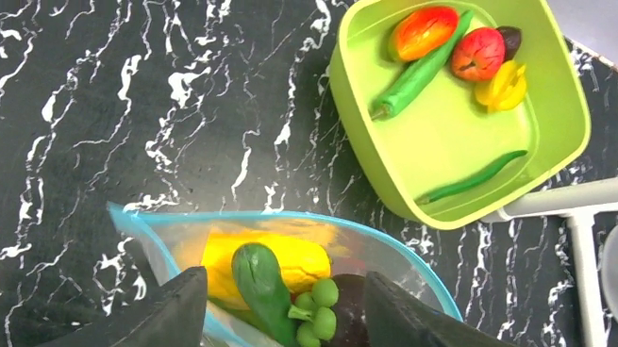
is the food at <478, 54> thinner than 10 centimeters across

yes

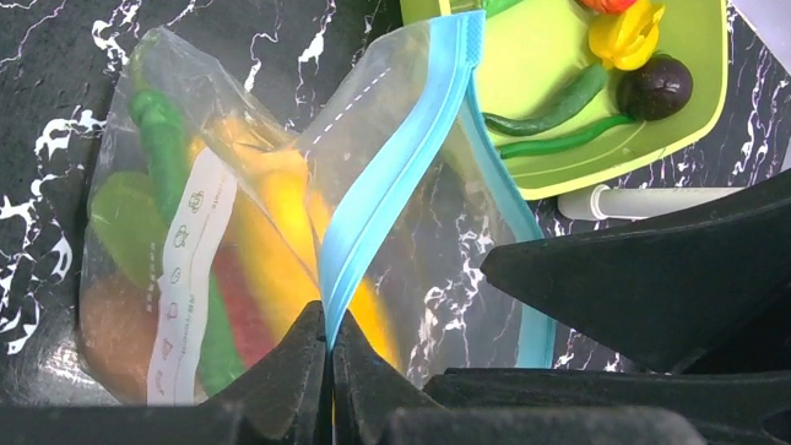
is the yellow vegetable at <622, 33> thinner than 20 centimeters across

yes

